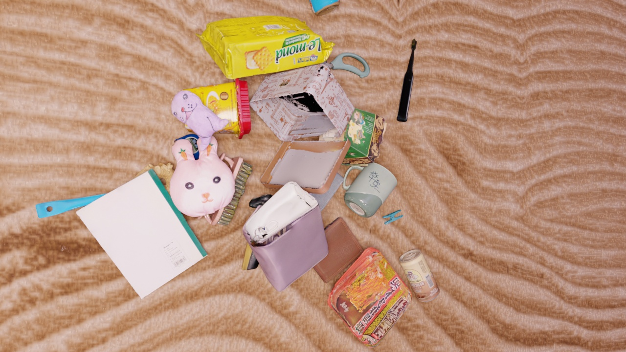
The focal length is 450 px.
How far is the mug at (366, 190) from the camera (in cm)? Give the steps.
Edges: (382, 166), (349, 208)
Real span across the line of sight ≈ 12.4 cm
Apparent span = √((382 - 349)² + (208 - 166)²) = 53 px
Depth = focal length · real span / apparent span = 450 · 12.4 / 53 = 105.3 cm
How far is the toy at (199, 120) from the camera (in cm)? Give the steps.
Edges: (176, 94), (219, 131)
Real span across the line of sight ≈ 10.4 cm
Apparent span = √((219 - 176)² + (131 - 94)²) = 57 px
Depth = focal length · real span / apparent span = 450 · 10.4 / 57 = 82.1 cm
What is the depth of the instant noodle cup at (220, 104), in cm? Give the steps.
Edges: (183, 89), (248, 89)
Real span across the line of sight ≈ 12.8 cm
Apparent span = 248 - 183 = 65 px
Depth = focal length · real span / apparent span = 450 · 12.8 / 65 = 88.6 cm
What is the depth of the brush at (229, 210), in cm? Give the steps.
Edges: (238, 156), (220, 224)
Real span across the line of sight ≈ 14.2 cm
Apparent span = √((238 - 220)² + (224 - 156)²) = 70 px
Depth = focal length · real span / apparent span = 450 · 14.2 / 70 = 91.3 cm
